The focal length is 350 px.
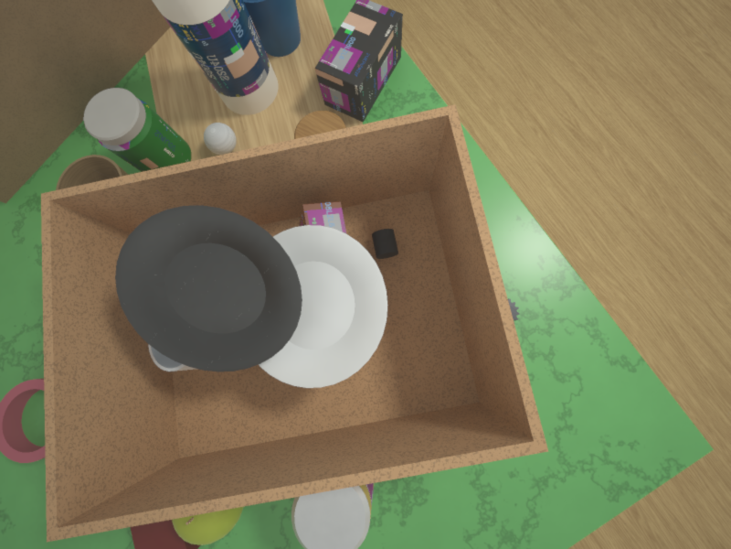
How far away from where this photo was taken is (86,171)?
0.446 metres

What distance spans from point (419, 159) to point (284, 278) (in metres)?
0.203

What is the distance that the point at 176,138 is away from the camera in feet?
1.582

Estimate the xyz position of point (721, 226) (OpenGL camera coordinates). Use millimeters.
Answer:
(1302, 176, -1293)

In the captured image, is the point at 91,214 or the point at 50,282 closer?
the point at 50,282

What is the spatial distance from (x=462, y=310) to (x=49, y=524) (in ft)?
1.396

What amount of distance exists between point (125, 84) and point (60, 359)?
0.456 m

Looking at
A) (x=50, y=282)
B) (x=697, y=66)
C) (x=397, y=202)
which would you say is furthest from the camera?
(x=697, y=66)

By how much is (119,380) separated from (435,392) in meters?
0.356

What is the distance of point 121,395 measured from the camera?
374mm

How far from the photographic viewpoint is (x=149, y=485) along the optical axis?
351 mm

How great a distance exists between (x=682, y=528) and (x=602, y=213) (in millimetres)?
1069

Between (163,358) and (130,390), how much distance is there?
5.5 cm

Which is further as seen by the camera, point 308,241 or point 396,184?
point 396,184

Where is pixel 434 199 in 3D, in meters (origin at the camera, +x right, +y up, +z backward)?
(0.090, 0.098, -0.459)

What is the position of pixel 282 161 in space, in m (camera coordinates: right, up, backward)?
(-0.081, 0.110, -0.346)

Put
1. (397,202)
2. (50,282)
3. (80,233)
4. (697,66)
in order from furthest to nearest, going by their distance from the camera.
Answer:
(697,66)
(397,202)
(80,233)
(50,282)

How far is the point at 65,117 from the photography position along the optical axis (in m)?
0.524

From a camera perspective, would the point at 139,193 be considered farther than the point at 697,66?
No

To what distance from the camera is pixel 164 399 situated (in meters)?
0.441

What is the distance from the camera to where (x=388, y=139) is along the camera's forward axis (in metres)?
0.343

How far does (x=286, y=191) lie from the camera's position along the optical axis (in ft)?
1.345

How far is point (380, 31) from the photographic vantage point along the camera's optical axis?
0.453m
